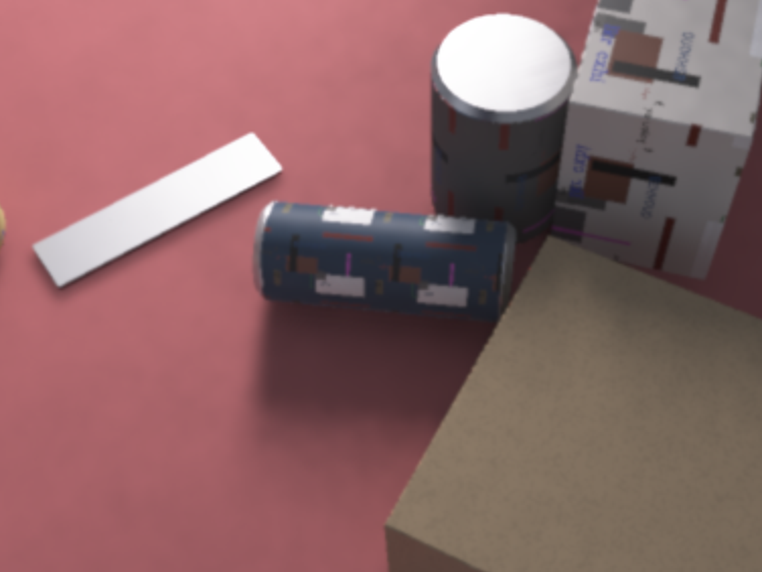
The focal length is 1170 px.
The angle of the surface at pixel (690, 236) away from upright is 0°.
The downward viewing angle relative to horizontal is 55°.
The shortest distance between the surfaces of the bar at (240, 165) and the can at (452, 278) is 46 millimetres.
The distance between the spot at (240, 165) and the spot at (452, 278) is 170 millimetres.
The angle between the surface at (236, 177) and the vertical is 89°.
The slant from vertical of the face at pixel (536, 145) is 0°.
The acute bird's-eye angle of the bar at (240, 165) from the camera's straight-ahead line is 59°.
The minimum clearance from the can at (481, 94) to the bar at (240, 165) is 89 millimetres.
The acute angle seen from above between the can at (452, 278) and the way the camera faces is 79°.
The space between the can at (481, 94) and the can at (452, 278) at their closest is 6 millimetres.
